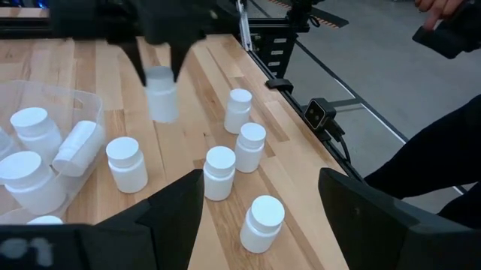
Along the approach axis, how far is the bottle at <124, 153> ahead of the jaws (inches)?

6.2 inches

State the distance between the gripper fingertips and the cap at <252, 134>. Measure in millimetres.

224 millimetres

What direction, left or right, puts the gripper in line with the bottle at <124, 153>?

left

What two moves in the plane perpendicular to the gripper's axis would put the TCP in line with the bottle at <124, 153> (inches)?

5.7 inches left, 2.2 inches down

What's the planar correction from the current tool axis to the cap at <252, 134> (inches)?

0.1 inches right, 2.1 inches down

